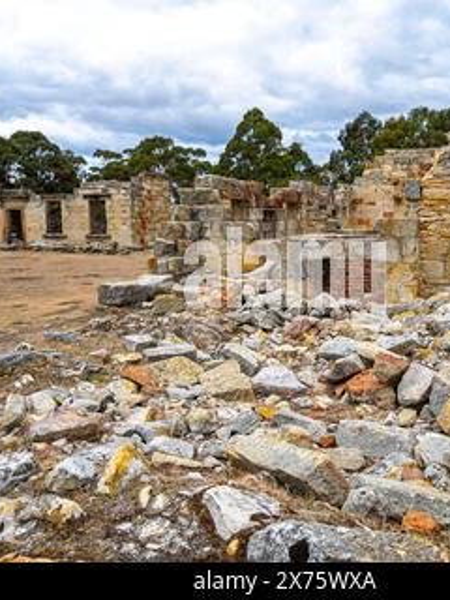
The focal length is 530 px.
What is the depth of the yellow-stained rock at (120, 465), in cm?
239.1
